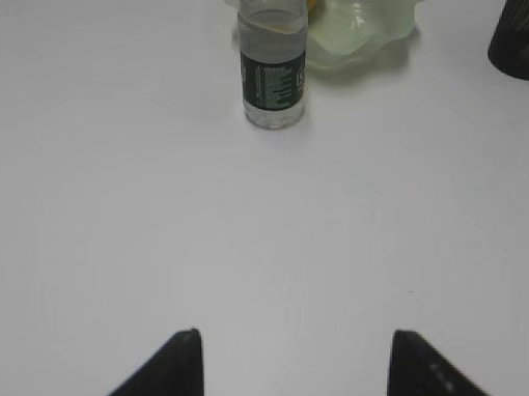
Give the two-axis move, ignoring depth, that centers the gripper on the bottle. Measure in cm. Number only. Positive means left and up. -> [+1.3, +7.9]
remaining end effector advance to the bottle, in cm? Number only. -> 34.2
